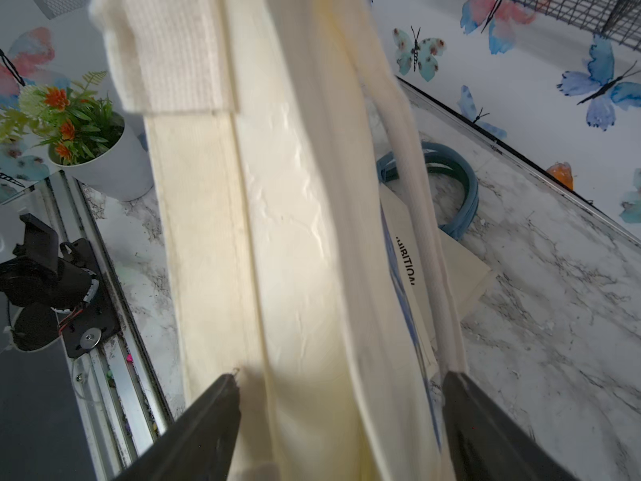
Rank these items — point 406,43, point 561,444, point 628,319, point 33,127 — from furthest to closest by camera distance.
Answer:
point 406,43, point 33,127, point 628,319, point 561,444

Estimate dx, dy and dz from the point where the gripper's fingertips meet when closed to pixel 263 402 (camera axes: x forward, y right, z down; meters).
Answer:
(0.002, -0.026, 0.003)

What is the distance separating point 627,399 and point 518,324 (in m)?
0.144

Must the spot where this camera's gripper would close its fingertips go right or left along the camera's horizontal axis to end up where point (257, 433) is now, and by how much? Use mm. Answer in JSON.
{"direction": "left", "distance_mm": 28}

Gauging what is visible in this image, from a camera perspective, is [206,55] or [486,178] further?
[486,178]

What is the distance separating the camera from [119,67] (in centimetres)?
8.5

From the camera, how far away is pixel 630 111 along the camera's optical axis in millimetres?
374

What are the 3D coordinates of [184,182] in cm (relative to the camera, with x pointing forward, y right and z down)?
(9.5, -4.6, -1.9)

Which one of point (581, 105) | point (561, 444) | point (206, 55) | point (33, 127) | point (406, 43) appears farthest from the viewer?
point (406, 43)

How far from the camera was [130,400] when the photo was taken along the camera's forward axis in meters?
0.398

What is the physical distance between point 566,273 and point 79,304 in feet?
2.575

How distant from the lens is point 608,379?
0.345m

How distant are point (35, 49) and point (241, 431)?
698 millimetres

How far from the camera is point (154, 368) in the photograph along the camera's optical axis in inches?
16.33

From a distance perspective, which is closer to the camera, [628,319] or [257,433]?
[257,433]

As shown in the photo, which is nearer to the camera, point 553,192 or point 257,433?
point 257,433

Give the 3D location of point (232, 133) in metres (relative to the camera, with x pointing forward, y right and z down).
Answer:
(0.089, -0.028, -0.032)

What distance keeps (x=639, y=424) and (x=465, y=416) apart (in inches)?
18.50

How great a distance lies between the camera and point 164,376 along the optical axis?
40.8 centimetres

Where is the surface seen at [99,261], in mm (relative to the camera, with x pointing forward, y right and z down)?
(505, -396, 36)

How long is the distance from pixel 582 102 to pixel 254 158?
58.8 centimetres

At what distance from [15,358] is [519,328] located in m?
0.765

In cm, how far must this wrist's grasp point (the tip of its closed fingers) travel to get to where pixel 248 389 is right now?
3.1

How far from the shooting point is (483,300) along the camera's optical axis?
408mm

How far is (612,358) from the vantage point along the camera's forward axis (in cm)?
35.6

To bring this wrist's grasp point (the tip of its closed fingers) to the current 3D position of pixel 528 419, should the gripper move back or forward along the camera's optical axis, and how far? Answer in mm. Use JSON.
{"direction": "forward", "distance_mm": 240}

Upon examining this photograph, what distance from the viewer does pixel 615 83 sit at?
1.225ft
